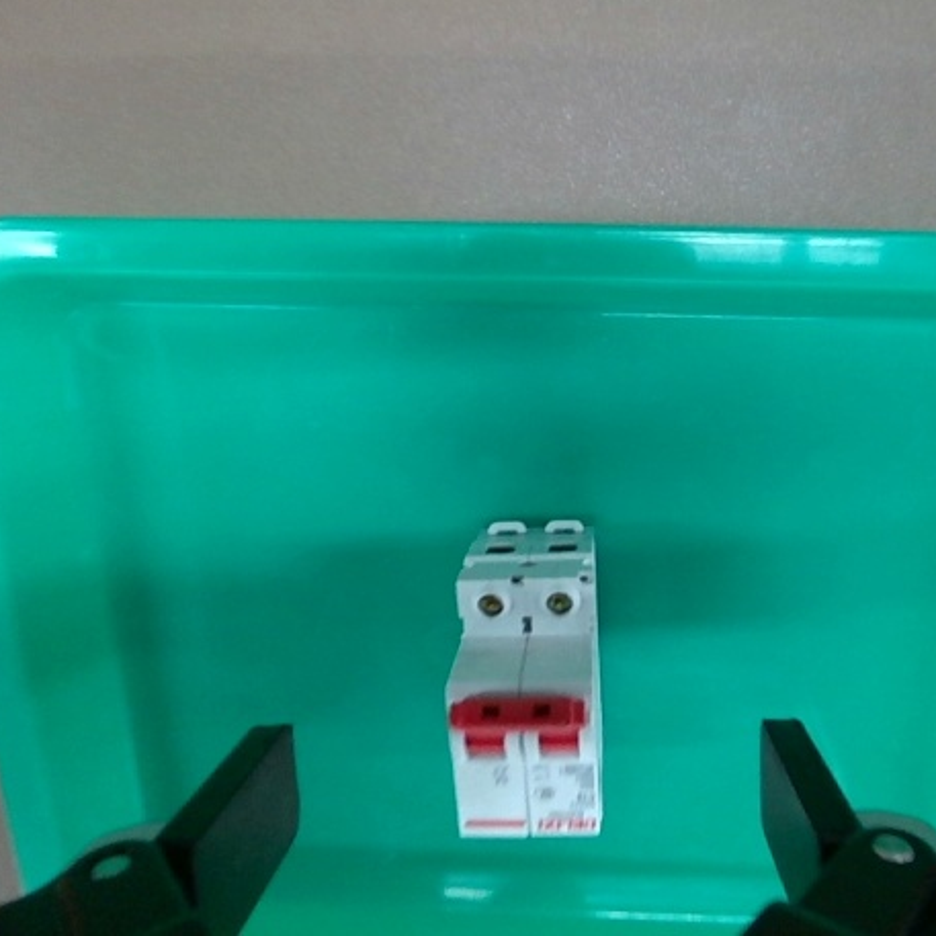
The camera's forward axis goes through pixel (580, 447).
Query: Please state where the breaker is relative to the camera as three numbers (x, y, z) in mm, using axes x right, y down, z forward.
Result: (-13, 53, 194)
